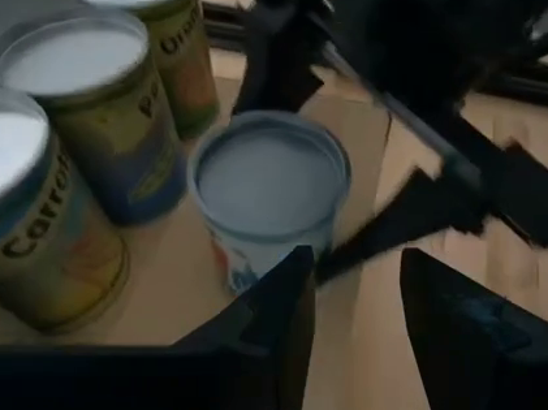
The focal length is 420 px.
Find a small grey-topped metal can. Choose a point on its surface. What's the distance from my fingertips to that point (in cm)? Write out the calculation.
Where the fingertips would meet: at (366, 271), depth ≈ 11.0 cm
Small grey-topped metal can: at (270, 163), depth ≈ 17.7 cm
Ahead = object depth - fingertip depth = 17.7 - 11.0 = 6.7 cm
Right of the fingertips ≈ -3.4 cm
Down from the fingertips ≈ -3.3 cm
Distance = √(ahead² + right² + down²) = √(6.7² + (-3.4)² + (-3.3)²) = 8.2 cm
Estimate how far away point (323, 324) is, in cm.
21.4
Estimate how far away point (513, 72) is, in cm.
55.8
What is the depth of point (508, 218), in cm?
13.5
